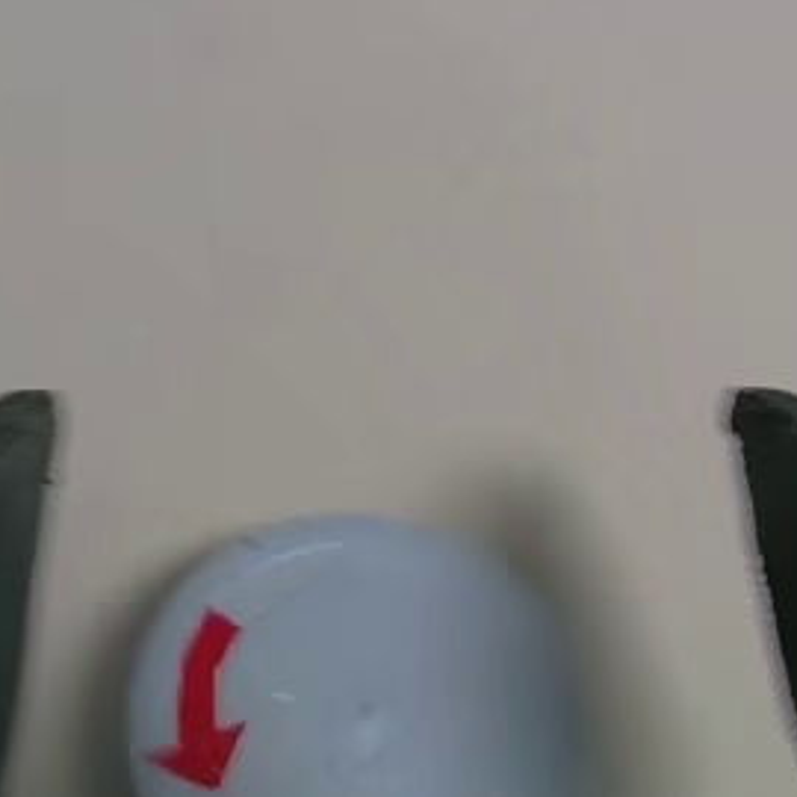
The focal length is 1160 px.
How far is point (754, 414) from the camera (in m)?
0.12
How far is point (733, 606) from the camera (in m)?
0.16
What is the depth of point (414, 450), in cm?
17.2
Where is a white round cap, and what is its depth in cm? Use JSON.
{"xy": [349, 692], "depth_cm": 14.5}
